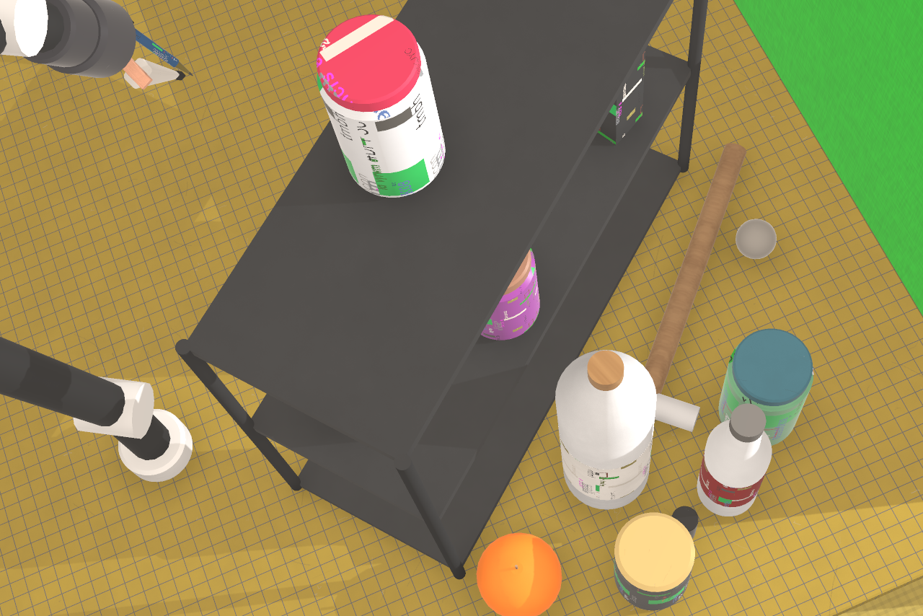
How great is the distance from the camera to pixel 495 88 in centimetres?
111.7

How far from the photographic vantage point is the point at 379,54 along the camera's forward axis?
0.967m

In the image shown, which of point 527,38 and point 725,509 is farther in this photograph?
point 725,509

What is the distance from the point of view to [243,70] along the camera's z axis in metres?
1.644

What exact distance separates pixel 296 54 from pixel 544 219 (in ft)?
2.196

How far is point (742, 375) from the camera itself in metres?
1.292

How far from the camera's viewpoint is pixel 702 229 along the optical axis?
148.3 centimetres

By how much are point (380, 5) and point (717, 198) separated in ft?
1.560

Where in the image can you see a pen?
[160, 52]

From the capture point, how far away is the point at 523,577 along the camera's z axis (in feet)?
4.308

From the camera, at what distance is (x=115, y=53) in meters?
1.187

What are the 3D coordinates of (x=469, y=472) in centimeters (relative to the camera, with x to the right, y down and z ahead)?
(0.8, 16.9, 142.2)

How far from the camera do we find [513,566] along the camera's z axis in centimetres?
131.7

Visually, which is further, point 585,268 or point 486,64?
point 585,268

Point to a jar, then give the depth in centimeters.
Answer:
(769, 379), 128.8 centimeters

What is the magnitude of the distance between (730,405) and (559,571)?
232mm

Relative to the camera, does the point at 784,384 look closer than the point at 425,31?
No

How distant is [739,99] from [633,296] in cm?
26.8

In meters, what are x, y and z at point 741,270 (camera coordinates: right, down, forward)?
(0.301, -0.041, 1.488)
